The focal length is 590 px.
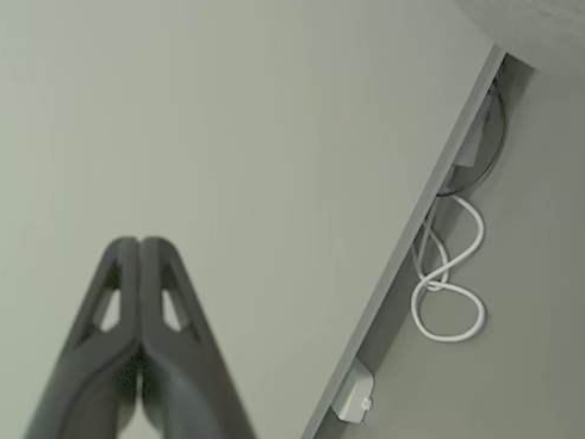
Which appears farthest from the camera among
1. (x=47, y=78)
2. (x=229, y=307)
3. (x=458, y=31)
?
(x=229, y=307)

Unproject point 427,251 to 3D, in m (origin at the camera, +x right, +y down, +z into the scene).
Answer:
(0.194, 0.048, 0.951)

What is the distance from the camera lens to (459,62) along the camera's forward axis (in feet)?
2.586

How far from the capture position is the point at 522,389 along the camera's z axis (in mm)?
737

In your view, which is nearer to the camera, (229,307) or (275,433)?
(229,307)

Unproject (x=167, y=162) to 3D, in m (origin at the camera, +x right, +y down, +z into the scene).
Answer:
(-0.163, -0.074, 0.753)

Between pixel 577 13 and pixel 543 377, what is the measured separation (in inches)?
20.49

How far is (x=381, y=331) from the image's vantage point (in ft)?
3.358

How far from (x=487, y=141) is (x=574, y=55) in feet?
1.914

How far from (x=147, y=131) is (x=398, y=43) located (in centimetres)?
32.3

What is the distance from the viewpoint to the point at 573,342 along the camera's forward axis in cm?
68.9

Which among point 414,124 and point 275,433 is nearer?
point 414,124

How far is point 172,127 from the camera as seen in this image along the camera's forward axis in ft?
2.397

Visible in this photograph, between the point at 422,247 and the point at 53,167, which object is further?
the point at 422,247

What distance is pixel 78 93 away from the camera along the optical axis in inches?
26.75

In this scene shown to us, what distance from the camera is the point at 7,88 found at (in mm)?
653

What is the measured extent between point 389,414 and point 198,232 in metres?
0.423

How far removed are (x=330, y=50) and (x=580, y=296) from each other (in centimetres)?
38.2

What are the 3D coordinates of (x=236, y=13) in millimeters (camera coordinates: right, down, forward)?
(-66, -239, 687)

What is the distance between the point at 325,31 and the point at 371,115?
4.99 inches

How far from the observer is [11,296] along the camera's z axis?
78.7cm

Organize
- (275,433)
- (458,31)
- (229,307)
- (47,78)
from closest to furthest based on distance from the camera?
(47,78) → (458,31) → (229,307) → (275,433)

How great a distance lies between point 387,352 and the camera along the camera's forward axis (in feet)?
3.256
